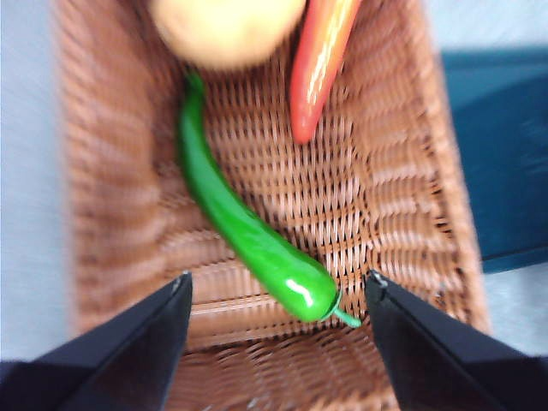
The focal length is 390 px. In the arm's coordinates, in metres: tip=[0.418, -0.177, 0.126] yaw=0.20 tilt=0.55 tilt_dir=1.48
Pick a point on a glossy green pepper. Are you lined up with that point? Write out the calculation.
Glossy green pepper: at (248, 231)
Spot straight below the gripper: (253, 279)
Gap right in the image: about -0.003 m
Gap up in the image: about 0.027 m
Image right, in the arm's axes = (cos(yaw), sin(yaw)) = (cos(0.20), sin(0.20)) = (0.980, 0.199)
Image up, in the arm's axes = (-sin(yaw), cos(yaw)) = (-0.199, 0.980)
Move = gap right * image right + gap up * image up = -0.003 * (0.980, 0.199) + 0.027 * (-0.199, 0.980) = (-0.008, 0.026) m
New position = tip + move = (0.418, -0.177) + (-0.008, 0.026) = (0.410, -0.151) m
Length of the move = sqrt((-0.008)^2 + 0.026^2) = 0.027 m
Lined up (within 0.02 m)? 0.027 >= 0.02, so no
